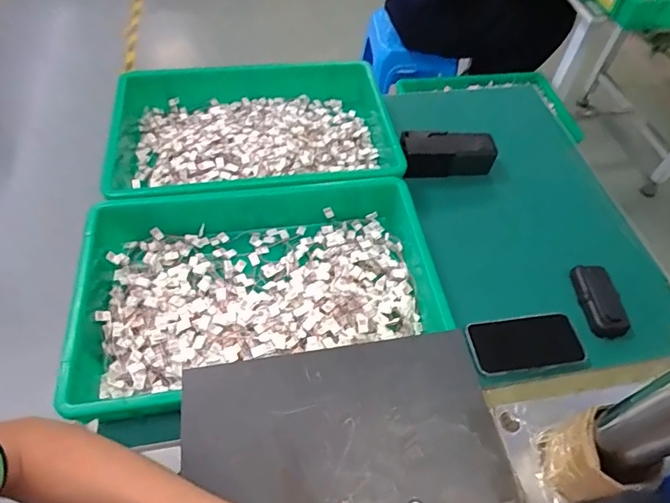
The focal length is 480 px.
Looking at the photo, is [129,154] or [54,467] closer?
[54,467]

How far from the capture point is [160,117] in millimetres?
835

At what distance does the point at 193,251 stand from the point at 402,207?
317 mm

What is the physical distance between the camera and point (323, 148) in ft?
2.636

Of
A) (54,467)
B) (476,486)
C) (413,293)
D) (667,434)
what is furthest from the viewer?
(413,293)

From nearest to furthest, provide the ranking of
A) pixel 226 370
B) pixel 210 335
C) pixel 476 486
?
pixel 476 486, pixel 226 370, pixel 210 335

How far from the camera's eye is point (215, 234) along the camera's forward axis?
2.305 feet

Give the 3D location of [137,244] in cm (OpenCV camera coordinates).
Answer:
(-28.2, -1.0, 67.9)

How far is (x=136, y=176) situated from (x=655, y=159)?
6.388 ft

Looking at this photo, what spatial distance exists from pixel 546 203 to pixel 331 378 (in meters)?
0.491

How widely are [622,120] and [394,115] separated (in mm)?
1321

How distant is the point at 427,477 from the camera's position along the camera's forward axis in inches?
17.24

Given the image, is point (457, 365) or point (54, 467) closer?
point (54, 467)

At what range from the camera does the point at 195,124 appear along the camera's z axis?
812 millimetres

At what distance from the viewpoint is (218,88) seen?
829 mm

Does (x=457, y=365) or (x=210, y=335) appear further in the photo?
(x=210, y=335)

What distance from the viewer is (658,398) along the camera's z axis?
0.318 meters

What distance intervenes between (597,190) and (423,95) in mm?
430

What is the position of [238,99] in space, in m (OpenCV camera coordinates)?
(-0.176, -0.278, 0.868)

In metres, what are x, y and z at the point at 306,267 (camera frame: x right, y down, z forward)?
(-0.040, 0.023, 0.671)

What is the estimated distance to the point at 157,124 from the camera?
825 mm

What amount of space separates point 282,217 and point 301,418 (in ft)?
1.072

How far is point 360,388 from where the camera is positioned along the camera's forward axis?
0.491 m
